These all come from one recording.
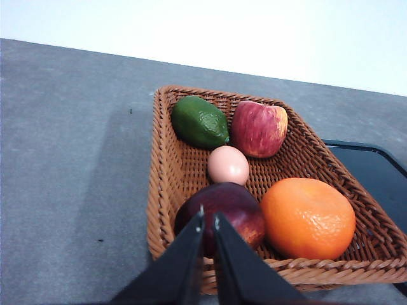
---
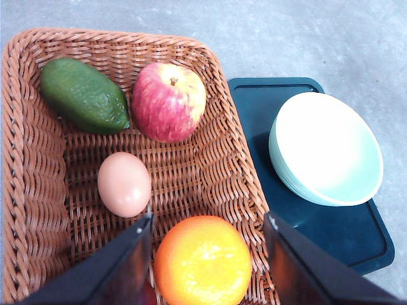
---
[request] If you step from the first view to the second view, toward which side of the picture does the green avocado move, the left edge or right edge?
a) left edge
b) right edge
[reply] a) left edge
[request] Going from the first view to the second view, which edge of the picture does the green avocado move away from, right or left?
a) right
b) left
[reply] a) right
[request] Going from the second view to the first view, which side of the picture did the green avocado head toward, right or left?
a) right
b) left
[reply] a) right
